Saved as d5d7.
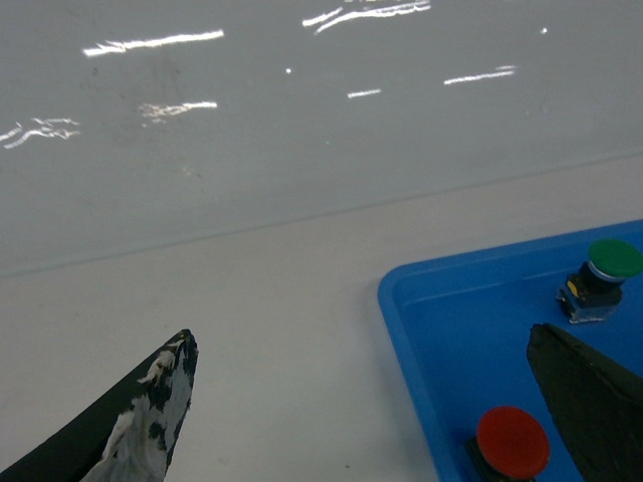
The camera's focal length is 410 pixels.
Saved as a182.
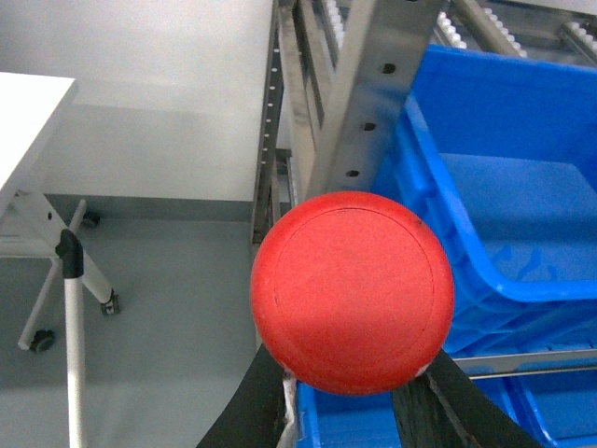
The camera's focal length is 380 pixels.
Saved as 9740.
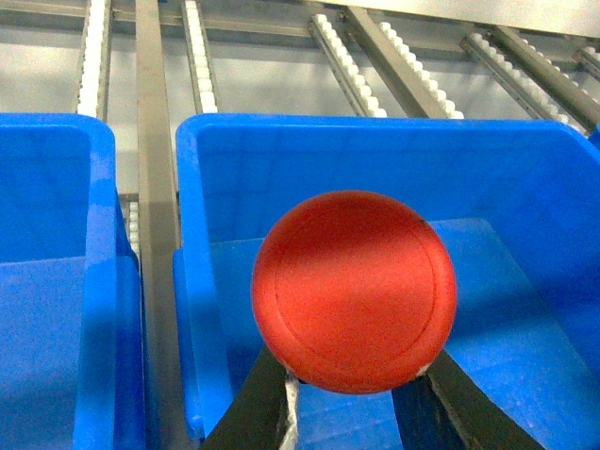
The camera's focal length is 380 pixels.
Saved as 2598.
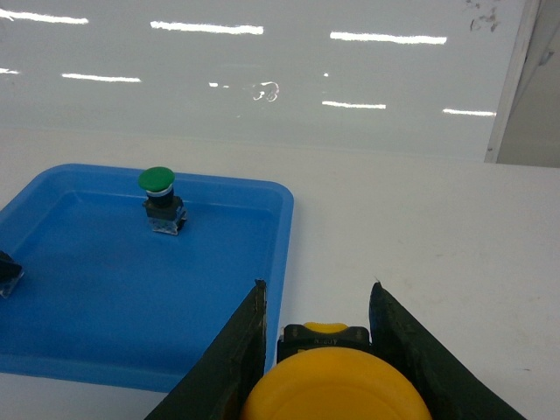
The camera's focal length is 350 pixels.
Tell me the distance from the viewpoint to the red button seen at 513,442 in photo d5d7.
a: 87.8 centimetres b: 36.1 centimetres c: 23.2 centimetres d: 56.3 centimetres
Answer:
c: 23.2 centimetres
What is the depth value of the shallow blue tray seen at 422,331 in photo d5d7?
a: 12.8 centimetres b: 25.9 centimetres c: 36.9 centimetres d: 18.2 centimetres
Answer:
c: 36.9 centimetres
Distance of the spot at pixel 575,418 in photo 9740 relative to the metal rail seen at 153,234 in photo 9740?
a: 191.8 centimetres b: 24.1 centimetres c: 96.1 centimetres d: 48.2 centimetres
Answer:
d: 48.2 centimetres
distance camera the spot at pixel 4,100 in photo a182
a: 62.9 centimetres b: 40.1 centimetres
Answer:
a: 62.9 centimetres
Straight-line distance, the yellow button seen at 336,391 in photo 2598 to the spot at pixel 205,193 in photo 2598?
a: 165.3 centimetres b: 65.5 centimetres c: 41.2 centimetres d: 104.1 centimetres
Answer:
c: 41.2 centimetres
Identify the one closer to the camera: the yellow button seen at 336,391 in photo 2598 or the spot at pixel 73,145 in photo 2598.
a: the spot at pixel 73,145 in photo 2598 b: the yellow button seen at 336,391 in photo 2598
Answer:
b: the yellow button seen at 336,391 in photo 2598
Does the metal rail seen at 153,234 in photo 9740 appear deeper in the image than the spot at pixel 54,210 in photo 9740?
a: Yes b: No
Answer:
a: Yes
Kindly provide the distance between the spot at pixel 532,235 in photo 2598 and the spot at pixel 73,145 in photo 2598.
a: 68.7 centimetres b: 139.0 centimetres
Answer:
a: 68.7 centimetres
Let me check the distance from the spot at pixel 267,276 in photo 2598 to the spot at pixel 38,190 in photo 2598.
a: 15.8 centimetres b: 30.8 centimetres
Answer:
b: 30.8 centimetres
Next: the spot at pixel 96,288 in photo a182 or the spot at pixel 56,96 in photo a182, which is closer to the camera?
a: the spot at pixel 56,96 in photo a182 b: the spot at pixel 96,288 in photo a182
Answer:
a: the spot at pixel 56,96 in photo a182
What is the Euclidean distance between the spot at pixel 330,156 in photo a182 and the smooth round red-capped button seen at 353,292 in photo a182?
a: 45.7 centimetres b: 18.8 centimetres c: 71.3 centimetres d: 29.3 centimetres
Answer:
d: 29.3 centimetres
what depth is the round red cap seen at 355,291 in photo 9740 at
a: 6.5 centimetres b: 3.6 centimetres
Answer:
a: 6.5 centimetres
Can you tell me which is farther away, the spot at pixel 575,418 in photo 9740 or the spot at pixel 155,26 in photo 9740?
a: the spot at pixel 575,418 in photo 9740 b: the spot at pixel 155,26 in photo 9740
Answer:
b: the spot at pixel 155,26 in photo 9740
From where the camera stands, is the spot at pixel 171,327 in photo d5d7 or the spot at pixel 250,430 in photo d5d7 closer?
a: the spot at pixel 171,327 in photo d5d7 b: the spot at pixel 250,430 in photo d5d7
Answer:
b: the spot at pixel 250,430 in photo d5d7
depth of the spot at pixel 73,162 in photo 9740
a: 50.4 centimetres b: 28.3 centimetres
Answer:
b: 28.3 centimetres
